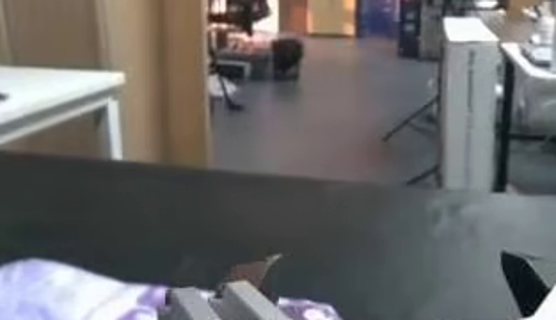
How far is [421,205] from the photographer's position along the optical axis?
25.27 inches

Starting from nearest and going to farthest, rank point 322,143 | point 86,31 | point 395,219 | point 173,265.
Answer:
point 173,265 → point 395,219 → point 86,31 → point 322,143

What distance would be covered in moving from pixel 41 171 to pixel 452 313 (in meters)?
0.56

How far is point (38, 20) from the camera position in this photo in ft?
7.70

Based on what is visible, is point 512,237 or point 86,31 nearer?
point 512,237

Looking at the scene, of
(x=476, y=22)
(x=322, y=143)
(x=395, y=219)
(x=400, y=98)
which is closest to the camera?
(x=395, y=219)

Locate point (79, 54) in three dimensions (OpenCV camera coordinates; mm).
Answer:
(-727, -397, 2288)

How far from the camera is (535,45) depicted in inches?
62.49

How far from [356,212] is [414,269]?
13.1cm

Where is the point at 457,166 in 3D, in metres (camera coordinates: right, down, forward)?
(0.438, 0.016, 1.379)

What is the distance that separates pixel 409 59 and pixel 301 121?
2817 millimetres

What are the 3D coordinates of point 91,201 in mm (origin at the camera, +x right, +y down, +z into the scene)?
(-201, 45, 686)

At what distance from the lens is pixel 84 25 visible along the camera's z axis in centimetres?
223.5

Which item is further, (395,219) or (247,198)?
(247,198)

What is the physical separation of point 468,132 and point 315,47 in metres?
6.00

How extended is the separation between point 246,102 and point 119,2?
2483mm

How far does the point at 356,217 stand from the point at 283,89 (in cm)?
456.8

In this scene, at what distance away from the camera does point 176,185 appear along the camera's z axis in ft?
2.37

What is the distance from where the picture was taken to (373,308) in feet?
1.50

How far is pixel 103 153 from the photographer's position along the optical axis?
148.6cm

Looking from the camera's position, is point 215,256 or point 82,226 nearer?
point 215,256

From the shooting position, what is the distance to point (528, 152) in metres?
3.22

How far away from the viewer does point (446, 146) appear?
4.506 ft
